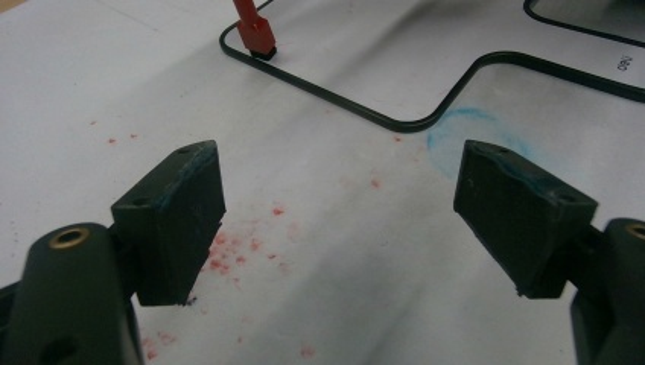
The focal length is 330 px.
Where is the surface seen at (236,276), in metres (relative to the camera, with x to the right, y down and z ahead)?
(-0.035, 0.038, 0.133)

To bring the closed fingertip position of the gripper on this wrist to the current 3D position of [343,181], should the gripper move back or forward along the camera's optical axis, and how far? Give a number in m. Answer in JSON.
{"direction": "forward", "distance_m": 0.046}

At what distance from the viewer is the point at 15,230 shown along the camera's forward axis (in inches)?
6.14

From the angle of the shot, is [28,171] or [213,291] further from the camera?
[28,171]

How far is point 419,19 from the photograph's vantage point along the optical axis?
0.215 metres

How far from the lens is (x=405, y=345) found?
0.372 ft

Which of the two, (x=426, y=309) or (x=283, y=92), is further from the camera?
(x=283, y=92)

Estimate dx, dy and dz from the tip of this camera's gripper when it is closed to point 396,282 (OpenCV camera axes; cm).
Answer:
(2.3, 4.3, 1.8)

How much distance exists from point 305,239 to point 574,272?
0.302ft

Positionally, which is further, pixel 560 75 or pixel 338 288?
pixel 560 75

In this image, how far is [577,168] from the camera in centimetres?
14.6

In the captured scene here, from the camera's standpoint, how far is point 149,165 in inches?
6.75

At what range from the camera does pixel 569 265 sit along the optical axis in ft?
0.243

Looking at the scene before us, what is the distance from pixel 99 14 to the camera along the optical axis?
27.2 centimetres

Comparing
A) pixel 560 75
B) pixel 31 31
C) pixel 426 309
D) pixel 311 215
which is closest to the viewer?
pixel 426 309

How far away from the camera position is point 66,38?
0.255 metres

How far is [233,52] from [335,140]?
103 mm

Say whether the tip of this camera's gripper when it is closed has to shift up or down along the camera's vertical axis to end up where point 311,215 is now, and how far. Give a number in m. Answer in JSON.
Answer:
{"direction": "down", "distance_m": 0.019}

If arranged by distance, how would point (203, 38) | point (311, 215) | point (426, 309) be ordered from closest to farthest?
point (426, 309), point (311, 215), point (203, 38)

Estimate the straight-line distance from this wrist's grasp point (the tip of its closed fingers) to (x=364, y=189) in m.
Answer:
0.046

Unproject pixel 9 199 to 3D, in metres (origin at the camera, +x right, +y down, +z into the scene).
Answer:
(-0.160, 0.009, 0.167)

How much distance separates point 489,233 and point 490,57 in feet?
0.450

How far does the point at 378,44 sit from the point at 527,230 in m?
0.159

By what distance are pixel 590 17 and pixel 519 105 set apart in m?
0.097

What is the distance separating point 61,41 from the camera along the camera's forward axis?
252mm

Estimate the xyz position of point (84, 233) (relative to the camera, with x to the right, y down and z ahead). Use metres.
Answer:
(-0.051, 0.011, 0.070)
